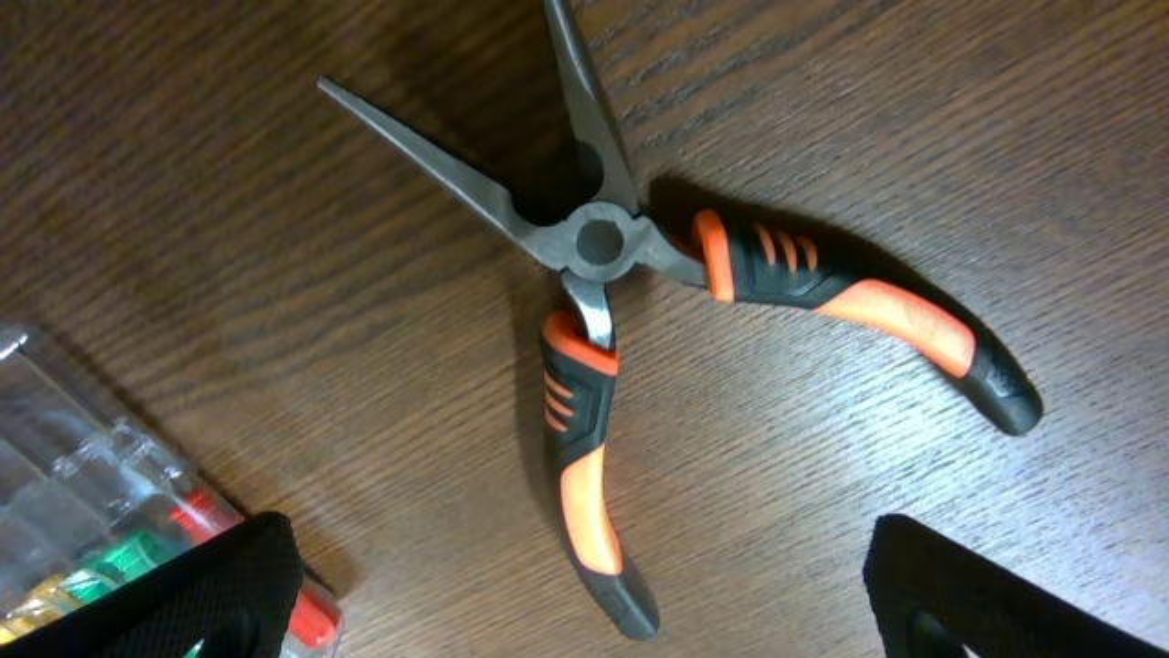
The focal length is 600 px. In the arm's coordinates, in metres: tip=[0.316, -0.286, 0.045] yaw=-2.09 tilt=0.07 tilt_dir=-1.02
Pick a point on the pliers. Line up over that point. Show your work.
Pliers: at (757, 264)
Going straight down, the gripper lands at: (574, 424)
Offset right in the picture ≈ 0.036 m
Offset up in the picture ≈ 0.036 m
Picture right, in the arm's axes = (cos(yaw), sin(yaw)) = (cos(-2.09), sin(-2.09)) = (-0.496, -0.868)
Picture up, in the arm's axes = (-sin(yaw), cos(yaw)) = (0.868, -0.496)
Move = offset right · picture right + offset up · picture up = 0.036 · (-0.496, -0.868) + 0.036 · (0.868, -0.496) = (0.013, -0.049) m
Target = tip + move = (0.316, -0.286) + (0.013, -0.049) = (0.329, -0.335) m
Length of the move = √(0.013² + (-0.049)²) = 0.051 m
Lined up already (within 0.02 m)? 0.051 ≥ 0.02, so no
